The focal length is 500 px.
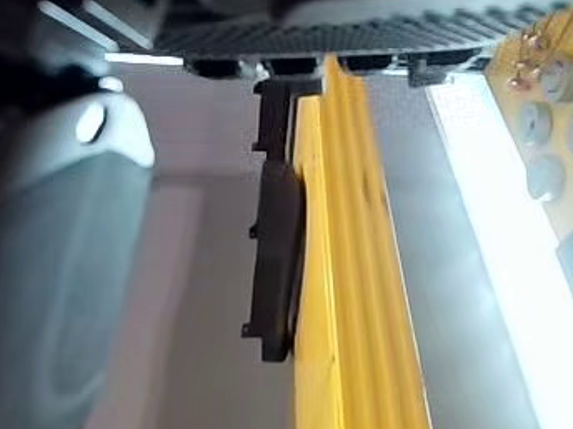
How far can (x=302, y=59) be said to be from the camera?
100 millimetres

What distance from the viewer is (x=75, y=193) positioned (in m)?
0.064

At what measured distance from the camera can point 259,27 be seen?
0.070 metres

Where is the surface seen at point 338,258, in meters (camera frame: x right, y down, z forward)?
(0.033, 0.028, 0.320)

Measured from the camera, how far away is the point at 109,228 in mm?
74

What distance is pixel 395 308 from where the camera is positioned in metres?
0.304

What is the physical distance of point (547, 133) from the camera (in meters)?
0.966

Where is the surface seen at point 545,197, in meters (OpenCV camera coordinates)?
(0.493, -0.034, 0.971)

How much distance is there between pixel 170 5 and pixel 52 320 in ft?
0.143

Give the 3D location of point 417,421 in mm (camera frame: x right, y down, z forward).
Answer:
(67, 105, 272)

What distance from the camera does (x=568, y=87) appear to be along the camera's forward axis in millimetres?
909

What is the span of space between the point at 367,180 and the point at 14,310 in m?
0.311

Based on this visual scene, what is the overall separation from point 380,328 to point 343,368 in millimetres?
32

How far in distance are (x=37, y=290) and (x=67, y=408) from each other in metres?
0.023

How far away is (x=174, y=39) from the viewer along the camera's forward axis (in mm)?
75

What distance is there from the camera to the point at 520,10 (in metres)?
0.062
